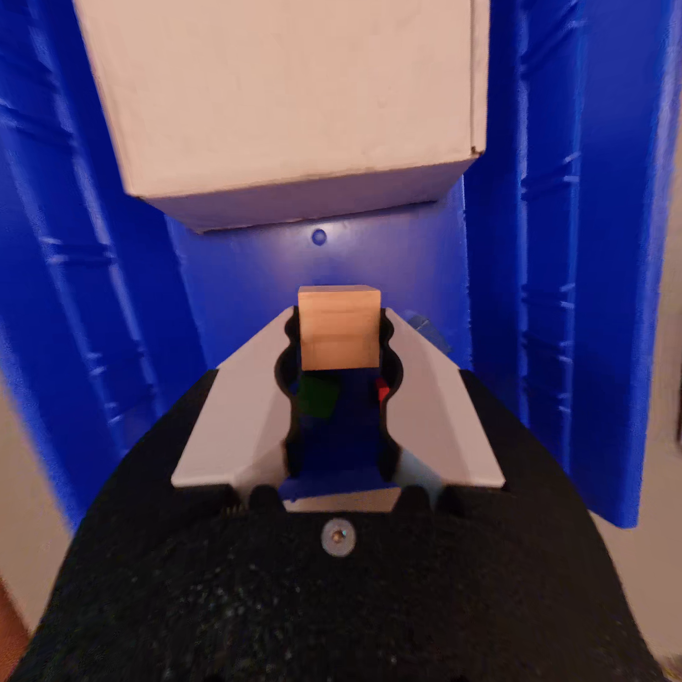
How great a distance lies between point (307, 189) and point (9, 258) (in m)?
0.11

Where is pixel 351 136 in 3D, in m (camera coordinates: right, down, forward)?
(0.004, -0.086, 0.120)

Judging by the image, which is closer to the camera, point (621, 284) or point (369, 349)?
point (621, 284)

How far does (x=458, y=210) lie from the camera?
0.18m

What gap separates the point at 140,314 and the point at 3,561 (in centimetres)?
28.6

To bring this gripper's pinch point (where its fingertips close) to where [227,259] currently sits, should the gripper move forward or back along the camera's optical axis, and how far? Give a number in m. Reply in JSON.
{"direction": "forward", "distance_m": 0.031}

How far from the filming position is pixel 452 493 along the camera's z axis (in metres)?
0.06

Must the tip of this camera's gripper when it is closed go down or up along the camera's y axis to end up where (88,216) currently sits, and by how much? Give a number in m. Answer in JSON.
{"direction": "up", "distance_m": 0.041}

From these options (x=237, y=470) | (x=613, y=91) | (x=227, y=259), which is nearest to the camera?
(x=237, y=470)

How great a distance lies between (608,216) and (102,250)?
0.20 meters

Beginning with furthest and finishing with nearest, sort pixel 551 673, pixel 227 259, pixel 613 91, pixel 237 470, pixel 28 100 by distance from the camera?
pixel 227 259 > pixel 28 100 > pixel 613 91 > pixel 237 470 > pixel 551 673

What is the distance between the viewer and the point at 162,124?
119 mm

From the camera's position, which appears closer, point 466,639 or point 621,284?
point 466,639

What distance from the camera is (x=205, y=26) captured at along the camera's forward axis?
11.1 centimetres

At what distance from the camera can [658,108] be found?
7.9 cm

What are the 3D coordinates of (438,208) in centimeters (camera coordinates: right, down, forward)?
(6.0, -8.2, 17.7)

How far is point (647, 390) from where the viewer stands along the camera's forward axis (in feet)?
0.32

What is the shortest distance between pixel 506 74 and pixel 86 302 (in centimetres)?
20.8

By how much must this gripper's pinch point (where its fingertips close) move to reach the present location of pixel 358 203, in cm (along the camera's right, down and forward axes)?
(1.0, -6.3, 0.9)

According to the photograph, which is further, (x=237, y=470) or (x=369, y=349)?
(x=369, y=349)

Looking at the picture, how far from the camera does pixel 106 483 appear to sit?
62 mm

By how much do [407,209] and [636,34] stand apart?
0.346 ft

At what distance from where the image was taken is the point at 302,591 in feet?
0.14

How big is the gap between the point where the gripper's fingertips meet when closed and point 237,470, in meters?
0.10

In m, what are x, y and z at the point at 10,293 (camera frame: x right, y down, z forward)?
(-0.113, -0.016, 0.097)

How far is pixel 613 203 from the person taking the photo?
0.09 meters

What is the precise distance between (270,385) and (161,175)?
4.26 inches
